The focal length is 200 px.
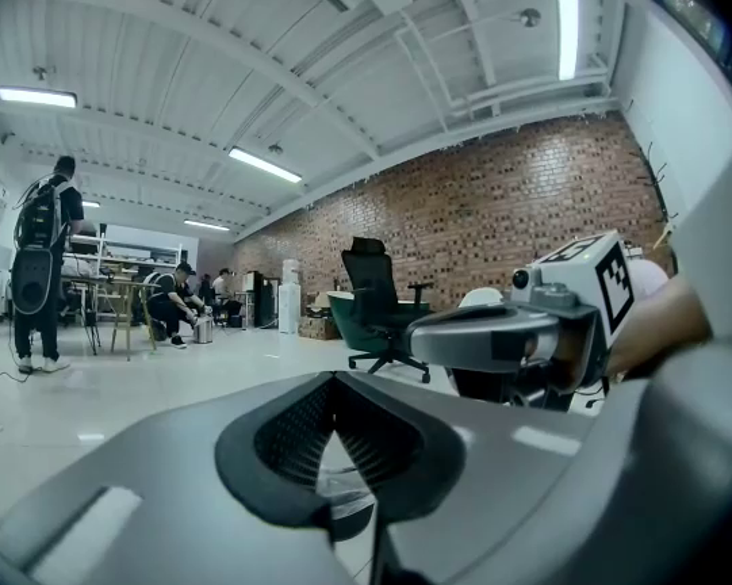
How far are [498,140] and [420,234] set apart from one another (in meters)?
1.528

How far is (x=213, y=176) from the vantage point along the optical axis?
2767mm

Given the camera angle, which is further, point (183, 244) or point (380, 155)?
point (183, 244)

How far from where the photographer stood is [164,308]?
1789 mm

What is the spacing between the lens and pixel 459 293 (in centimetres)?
222.1

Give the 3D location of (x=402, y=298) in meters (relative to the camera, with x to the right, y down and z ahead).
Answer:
(0.458, 0.078, 2.575)

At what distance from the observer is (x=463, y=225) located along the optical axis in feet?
7.184

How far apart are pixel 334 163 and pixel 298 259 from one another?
1.845 metres

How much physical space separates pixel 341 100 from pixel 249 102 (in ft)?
3.632

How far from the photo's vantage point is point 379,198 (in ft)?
9.047

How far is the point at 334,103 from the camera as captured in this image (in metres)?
1.860

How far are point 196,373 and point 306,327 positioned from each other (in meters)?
1.775

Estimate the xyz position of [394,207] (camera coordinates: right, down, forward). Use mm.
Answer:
(403, -1134, 2639)

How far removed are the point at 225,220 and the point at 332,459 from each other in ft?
19.278

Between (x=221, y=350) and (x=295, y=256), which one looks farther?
(x=295, y=256)

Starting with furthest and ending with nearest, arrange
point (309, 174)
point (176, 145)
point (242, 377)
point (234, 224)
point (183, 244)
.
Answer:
point (234, 224)
point (183, 244)
point (309, 174)
point (176, 145)
point (242, 377)

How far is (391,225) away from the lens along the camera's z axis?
2.659 metres

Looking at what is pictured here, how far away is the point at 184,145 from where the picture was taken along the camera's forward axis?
5.739ft

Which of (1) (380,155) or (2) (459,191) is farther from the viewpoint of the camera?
(1) (380,155)

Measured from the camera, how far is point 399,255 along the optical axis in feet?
8.532

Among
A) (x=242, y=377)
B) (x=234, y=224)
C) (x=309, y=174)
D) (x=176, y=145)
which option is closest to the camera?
(x=242, y=377)

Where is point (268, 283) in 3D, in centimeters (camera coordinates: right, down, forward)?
(-189.4, -15.8, 370.1)

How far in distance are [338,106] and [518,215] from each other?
2407mm
